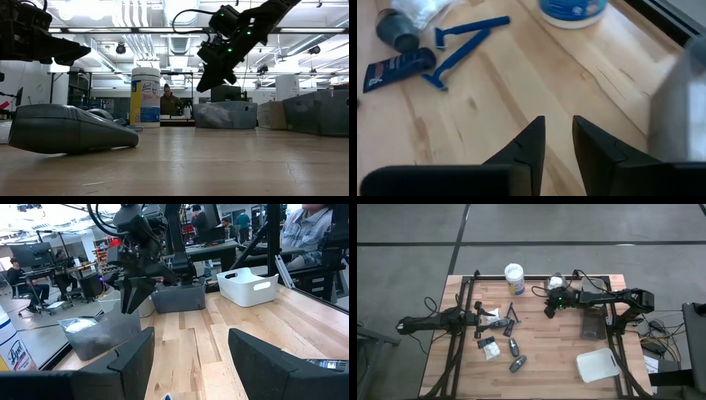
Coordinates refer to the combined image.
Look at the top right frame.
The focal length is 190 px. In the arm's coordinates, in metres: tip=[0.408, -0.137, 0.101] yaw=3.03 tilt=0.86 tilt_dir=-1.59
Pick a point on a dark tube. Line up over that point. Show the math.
Dark tube: pixel (398, 68)
Where the gripper would land: (565, 158)
Offset right in the picture ~ -0.209 m
Offset up in the picture ~ 0.109 m
Picture right, in the arm's axes = (cos(yaw), sin(yaw)) = (cos(3.03), sin(3.03)) = (-0.994, 0.111)
Picture up, in the arm's axes = (-sin(yaw), cos(yaw)) = (-0.111, -0.994)
Move = offset right * picture right + offset up * picture up = -0.209 * (-0.994, 0.111) + 0.109 * (-0.111, -0.994) = (0.196, -0.132) m
Goal = tip + move = (0.408, -0.137) + (0.196, -0.132) = (0.604, -0.269) m
Distance to move = sqrt(0.196**2 + (-0.132)**2) = 0.236 m
Lined up before moving (within 0.02 m)? 0.236 >= 0.02, so no
